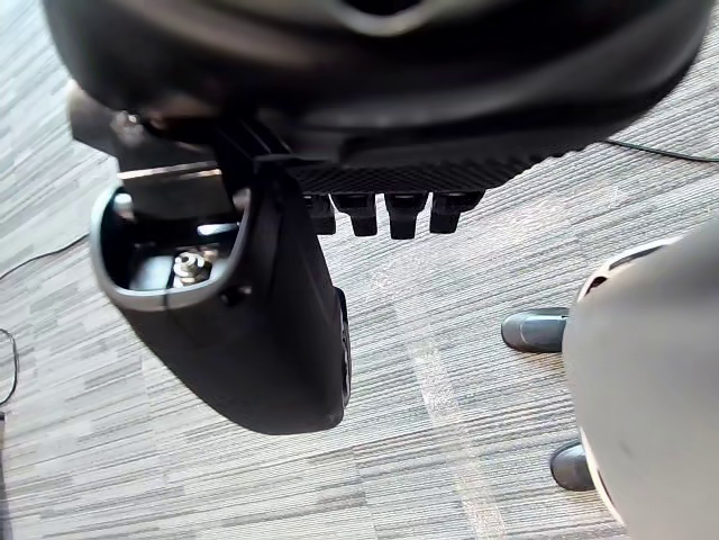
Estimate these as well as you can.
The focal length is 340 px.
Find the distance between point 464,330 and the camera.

Approximately 22.3 in.

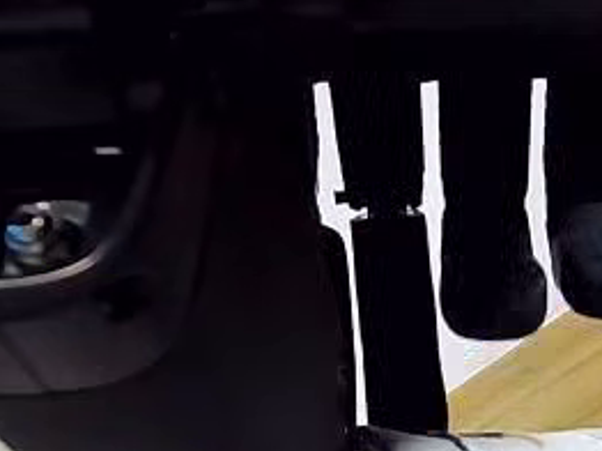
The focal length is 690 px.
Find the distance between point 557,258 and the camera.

Approximately 4.7 in.

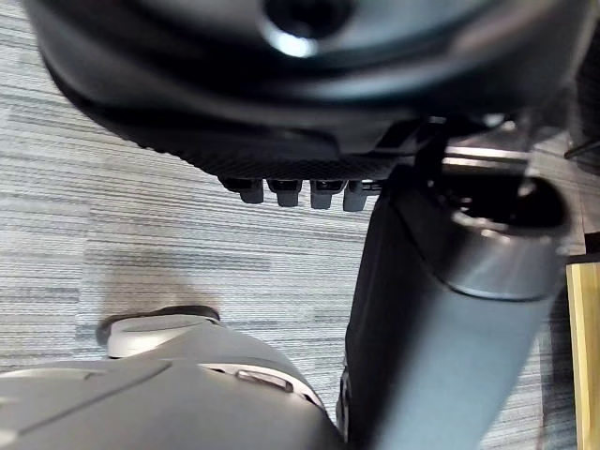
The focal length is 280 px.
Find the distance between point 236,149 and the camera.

Approximately 2.1 in.

